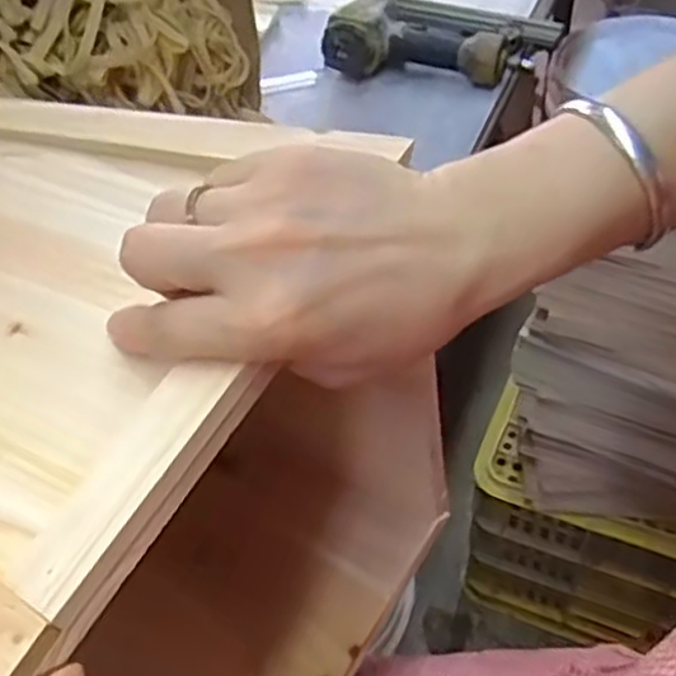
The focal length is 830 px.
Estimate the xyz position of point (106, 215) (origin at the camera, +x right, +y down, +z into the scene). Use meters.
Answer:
(-0.113, -0.059, 0.399)

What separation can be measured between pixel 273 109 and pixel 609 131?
64.7cm

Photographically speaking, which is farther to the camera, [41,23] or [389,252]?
[41,23]

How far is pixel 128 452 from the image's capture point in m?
0.291

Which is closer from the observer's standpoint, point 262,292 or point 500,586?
point 262,292

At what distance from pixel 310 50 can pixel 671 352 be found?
1.793 ft

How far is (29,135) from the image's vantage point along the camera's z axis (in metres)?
0.461

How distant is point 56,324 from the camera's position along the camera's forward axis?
14.02 inches

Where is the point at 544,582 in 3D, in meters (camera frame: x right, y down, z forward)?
(0.275, 0.328, 1.111)

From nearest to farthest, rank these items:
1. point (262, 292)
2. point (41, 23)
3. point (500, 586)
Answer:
point (262, 292), point (41, 23), point (500, 586)

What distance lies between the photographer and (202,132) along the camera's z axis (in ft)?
1.330

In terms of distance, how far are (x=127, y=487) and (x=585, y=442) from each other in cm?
69.9

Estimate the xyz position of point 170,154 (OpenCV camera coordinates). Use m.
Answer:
(-0.083, -0.091, 0.408)

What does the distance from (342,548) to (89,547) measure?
0.947ft

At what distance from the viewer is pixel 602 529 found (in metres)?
0.964

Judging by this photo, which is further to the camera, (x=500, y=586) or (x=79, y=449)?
(x=500, y=586)

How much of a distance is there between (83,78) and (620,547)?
0.779m

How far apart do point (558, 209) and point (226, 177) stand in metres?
0.123

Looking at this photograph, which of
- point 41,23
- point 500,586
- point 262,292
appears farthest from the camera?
point 500,586

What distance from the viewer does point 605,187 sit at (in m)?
0.303

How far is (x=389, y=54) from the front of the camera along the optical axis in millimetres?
908

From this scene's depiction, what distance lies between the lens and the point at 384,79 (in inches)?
36.49

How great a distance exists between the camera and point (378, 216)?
11.85 inches
